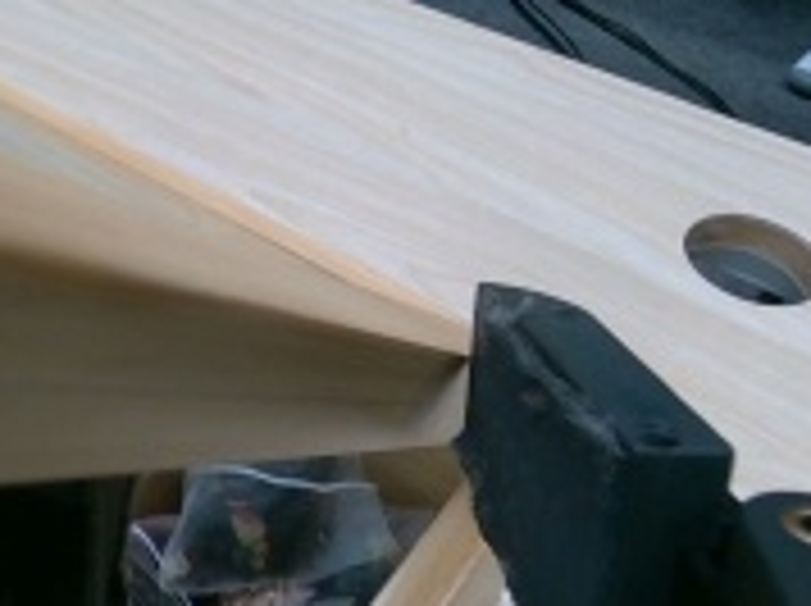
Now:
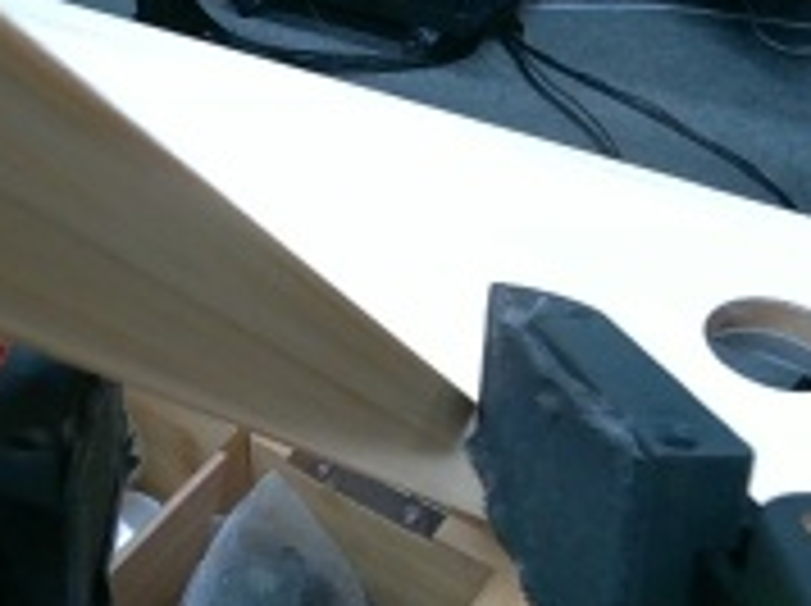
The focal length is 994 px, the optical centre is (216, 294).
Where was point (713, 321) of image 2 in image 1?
[692, 234]
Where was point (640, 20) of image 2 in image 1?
out of view
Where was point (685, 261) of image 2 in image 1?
[667, 176]
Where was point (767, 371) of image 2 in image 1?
[741, 286]
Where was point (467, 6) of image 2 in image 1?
out of view
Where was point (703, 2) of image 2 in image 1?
out of view
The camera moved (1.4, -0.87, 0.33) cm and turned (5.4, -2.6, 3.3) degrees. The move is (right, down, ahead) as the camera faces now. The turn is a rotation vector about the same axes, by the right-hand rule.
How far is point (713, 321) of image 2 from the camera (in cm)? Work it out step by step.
Same point in image 1: (692, 234)
Lens distortion: small
With the camera's turn undone = (692, 234) rotated by (-5.4, 2.6, -3.3) degrees = (746, 298)
Shift in x = 746 - 713 = 33 px
Pixels from centre = 746 - 216 = 530 px
Depth = (focal length * move right - pixels from centre * move ahead) / shift = (994 * 1.4 - 530 * 0.33) / 33 = (1391.6 - 174.9) / 33 = 1216.7 / 33 = 36.9 cm
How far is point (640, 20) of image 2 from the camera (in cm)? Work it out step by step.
Same point in image 1: out of view, so can't triangulate
Depth by eye ≈ 196.3 cm
